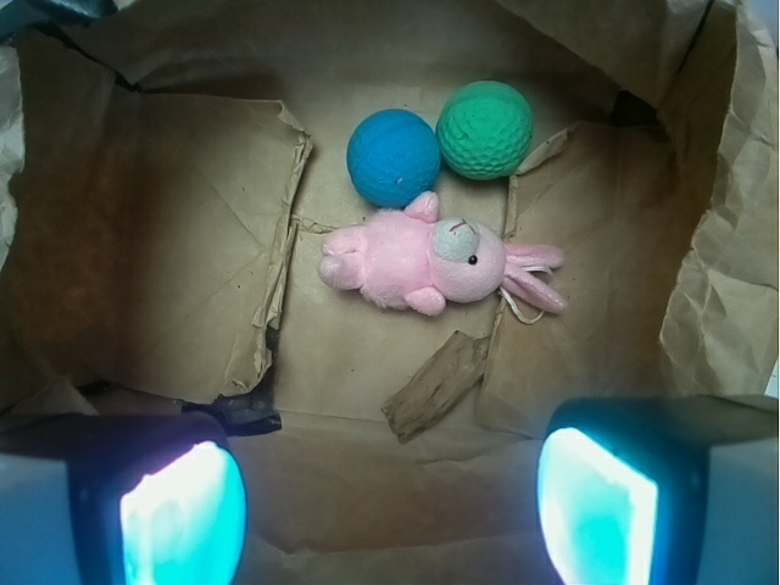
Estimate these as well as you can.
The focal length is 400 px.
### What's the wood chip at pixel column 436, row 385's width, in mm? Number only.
23

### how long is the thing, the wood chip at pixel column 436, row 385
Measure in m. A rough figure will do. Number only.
0.06

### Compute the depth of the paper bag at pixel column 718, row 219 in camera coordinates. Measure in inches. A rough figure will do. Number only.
3

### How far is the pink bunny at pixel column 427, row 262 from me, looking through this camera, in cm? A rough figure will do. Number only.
16

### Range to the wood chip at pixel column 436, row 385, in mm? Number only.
186

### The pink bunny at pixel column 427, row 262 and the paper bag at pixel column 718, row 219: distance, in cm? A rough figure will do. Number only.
10

